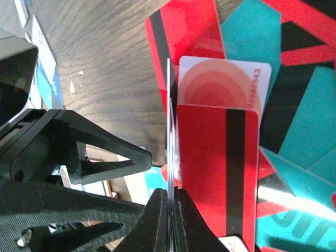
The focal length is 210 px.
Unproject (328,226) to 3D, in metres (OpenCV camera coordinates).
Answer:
(0.067, 0.042, 0.085)

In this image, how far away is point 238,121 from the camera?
103mm

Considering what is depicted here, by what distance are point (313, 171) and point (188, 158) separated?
0.068 m

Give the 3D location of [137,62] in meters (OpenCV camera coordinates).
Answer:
(-0.024, -0.048, 0.156)

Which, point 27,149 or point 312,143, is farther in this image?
point 27,149

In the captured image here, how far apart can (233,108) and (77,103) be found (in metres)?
0.218

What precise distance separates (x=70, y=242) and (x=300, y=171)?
0.129 meters

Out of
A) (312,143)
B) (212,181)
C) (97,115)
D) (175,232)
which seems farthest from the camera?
(97,115)

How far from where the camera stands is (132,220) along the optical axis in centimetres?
11.5

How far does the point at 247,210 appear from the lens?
0.111 metres

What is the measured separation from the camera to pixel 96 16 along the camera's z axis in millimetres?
180

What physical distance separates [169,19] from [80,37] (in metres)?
0.130

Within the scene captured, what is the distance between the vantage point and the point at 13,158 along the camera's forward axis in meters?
0.108

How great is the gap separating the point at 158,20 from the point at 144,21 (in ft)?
0.049

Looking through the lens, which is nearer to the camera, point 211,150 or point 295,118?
point 295,118

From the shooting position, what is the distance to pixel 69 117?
0.504 feet

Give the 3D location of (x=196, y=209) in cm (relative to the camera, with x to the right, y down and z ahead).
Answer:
(1.0, 2.8, 7.0)

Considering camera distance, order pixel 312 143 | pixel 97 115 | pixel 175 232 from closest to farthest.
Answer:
pixel 175 232, pixel 312 143, pixel 97 115

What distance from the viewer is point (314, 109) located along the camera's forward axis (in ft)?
0.264

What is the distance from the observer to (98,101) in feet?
0.715

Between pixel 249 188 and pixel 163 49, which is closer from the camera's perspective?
pixel 249 188

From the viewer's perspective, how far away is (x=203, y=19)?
0.106 metres

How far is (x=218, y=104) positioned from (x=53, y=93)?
0.301m
